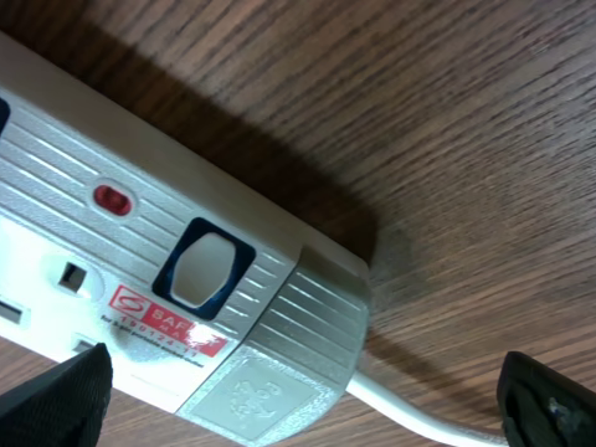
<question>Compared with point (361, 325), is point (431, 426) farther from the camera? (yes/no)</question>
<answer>Yes</answer>
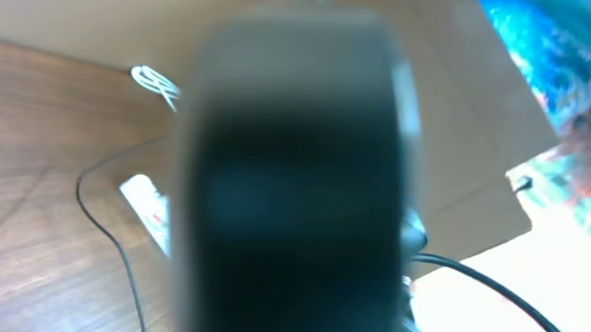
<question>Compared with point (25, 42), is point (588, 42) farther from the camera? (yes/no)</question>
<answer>Yes</answer>
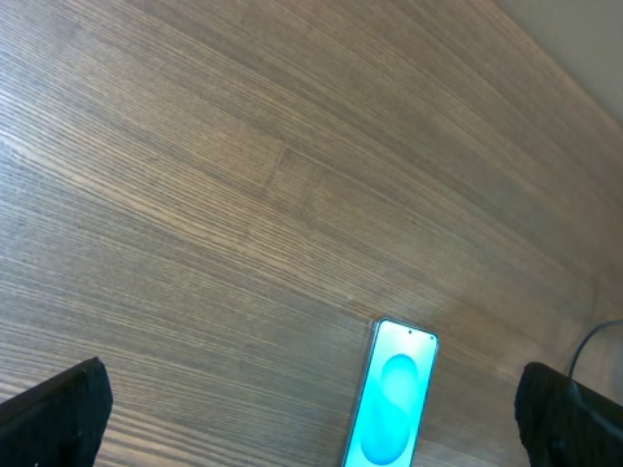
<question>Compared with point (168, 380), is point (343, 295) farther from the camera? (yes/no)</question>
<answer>Yes</answer>
